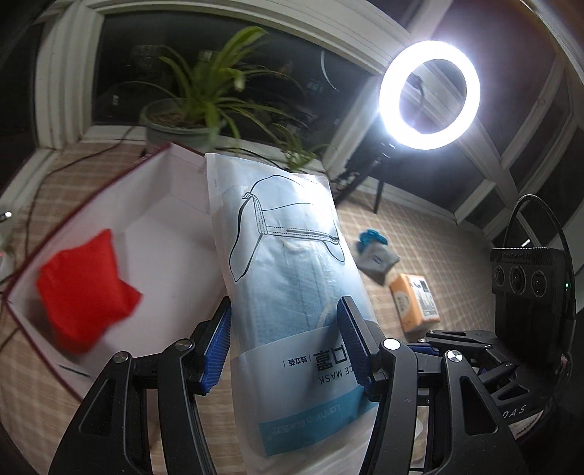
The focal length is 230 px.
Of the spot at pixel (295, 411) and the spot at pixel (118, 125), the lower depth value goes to the spot at pixel (295, 411).
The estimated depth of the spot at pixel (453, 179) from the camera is 76.3 centimeters.
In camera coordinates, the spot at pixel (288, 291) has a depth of 11.3 centimeters.
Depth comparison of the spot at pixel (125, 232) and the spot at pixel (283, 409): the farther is the spot at pixel (125, 232).
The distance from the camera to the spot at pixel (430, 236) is 66.7 centimeters.
